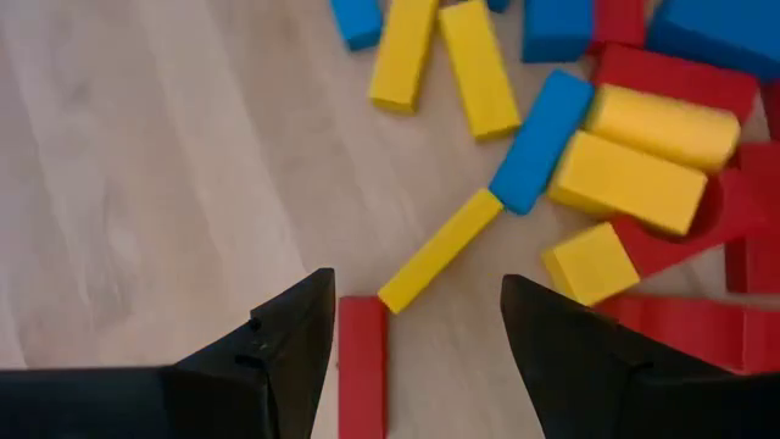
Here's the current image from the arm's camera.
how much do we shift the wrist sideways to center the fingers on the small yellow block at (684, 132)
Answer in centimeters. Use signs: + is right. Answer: +12.5
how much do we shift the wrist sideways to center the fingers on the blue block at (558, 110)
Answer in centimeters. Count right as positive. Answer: +7.6
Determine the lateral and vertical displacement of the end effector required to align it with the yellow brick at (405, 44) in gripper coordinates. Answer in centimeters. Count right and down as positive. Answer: -0.4, -7.5
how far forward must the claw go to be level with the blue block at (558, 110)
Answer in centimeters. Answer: 11.7
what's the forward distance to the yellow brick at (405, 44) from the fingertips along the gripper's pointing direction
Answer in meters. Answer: 0.145
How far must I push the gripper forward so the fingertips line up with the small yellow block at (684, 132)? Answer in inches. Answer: 3.5
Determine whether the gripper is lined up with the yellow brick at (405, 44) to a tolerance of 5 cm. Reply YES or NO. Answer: NO.
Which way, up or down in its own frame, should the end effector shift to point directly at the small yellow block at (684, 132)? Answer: up
